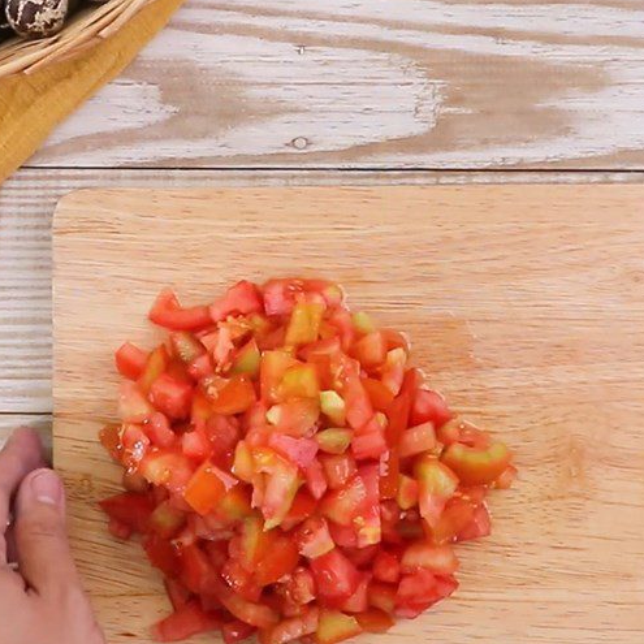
The pile of diced tomato near 292,470: how wide? 16 centimeters or so.
distance the diced tomato near 478,462 and the pile of diced tomato near 292,470 Around 8 centimeters.
The diced tomato near 478,462, length end to end? close to 3 centimeters
